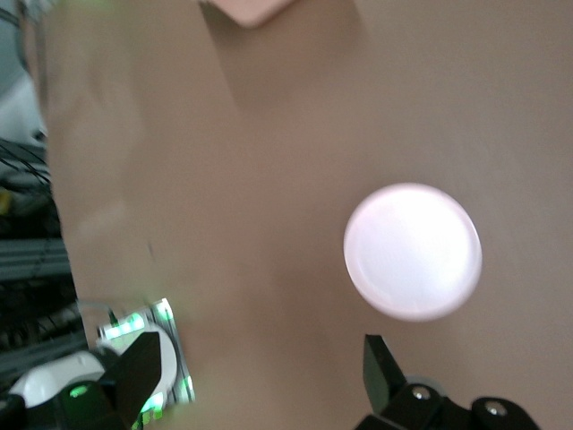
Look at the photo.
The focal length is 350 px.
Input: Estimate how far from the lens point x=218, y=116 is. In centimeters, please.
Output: 66.0
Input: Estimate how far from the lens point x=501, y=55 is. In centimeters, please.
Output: 46.6
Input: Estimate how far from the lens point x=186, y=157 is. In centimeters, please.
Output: 68.9
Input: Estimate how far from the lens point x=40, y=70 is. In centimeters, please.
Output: 90.5
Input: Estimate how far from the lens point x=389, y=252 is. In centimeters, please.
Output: 51.6
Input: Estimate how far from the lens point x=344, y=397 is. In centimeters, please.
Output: 54.0
